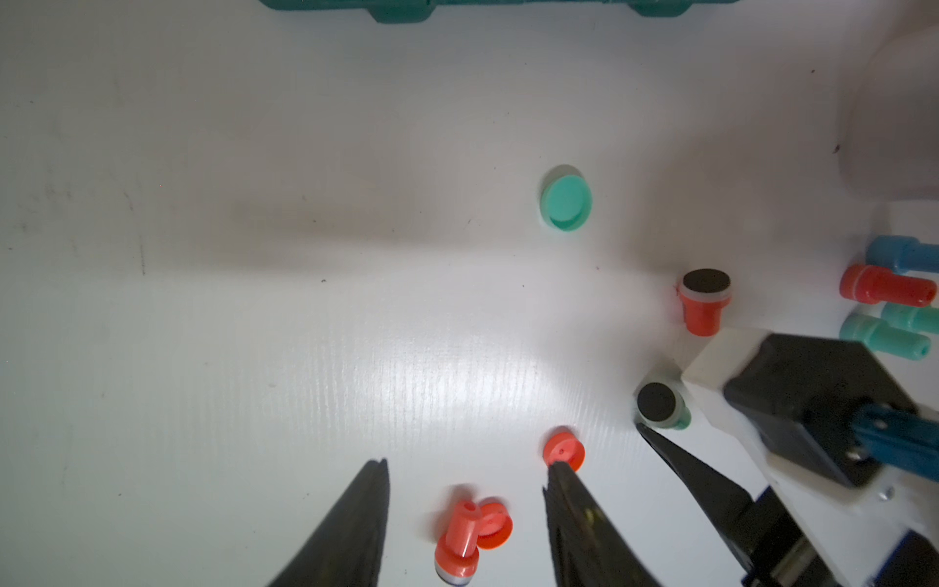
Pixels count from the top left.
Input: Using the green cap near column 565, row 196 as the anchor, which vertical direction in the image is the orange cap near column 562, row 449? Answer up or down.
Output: down
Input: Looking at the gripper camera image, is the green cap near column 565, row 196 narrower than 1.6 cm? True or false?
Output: false
